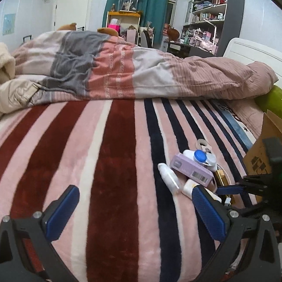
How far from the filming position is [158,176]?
23.9 cm

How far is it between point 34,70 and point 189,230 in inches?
26.04

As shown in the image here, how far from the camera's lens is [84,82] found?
1.270ft

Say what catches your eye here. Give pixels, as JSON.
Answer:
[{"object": "cardboard box", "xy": [255, 153]}]

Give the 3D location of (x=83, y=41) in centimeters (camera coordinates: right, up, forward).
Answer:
(-23.8, 42.7, 41.4)

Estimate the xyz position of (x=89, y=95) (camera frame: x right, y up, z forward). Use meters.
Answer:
(-0.170, 0.152, 0.402)

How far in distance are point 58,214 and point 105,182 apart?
146 mm

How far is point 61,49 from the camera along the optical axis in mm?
382

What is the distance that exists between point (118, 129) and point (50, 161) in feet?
0.567

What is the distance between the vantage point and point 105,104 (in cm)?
39.7

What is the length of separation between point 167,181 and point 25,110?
0.473 m

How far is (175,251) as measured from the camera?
14.1cm

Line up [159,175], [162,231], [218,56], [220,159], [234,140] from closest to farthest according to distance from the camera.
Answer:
[162,231], [159,175], [220,159], [234,140], [218,56]

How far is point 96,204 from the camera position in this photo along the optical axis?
6.99 inches

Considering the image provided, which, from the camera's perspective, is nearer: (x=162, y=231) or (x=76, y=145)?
(x=162, y=231)

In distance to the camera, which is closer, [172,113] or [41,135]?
[41,135]

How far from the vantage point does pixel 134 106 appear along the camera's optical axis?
0.419 meters

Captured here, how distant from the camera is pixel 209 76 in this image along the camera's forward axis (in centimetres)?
45.3
